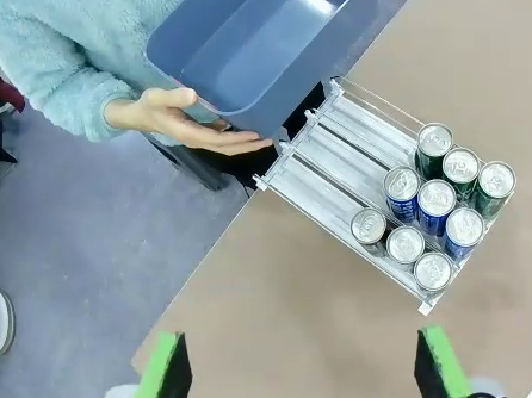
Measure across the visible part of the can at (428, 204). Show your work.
Real size ~ 4.8 cm
Edge pixels: (417, 200), (450, 213)
Size in the image = sqrt((450 - 417)**2 + (213 - 200)**2) = 35 px
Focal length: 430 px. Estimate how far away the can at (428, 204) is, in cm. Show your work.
Distance from the camera = focal length * real size / size in the image = 430 * 4.8 / 35 = 59.0 cm
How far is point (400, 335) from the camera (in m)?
0.659
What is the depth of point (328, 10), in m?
0.556
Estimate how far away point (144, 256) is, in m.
1.858
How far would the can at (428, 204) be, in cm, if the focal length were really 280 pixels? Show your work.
Distance from the camera = focal length * real size / size in the image = 280 * 4.8 / 35 = 38.4 cm
